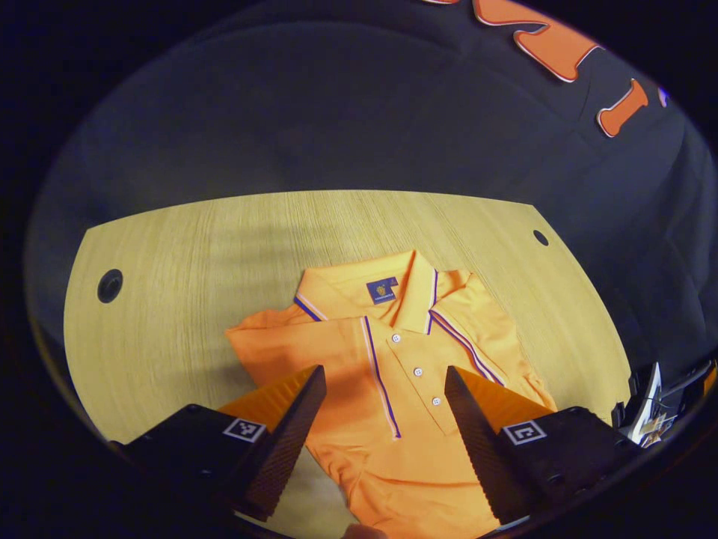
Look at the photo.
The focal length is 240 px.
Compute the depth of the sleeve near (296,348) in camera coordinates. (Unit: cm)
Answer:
22.6cm
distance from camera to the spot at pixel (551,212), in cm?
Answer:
59.5cm
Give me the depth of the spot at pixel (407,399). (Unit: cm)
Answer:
21.5cm
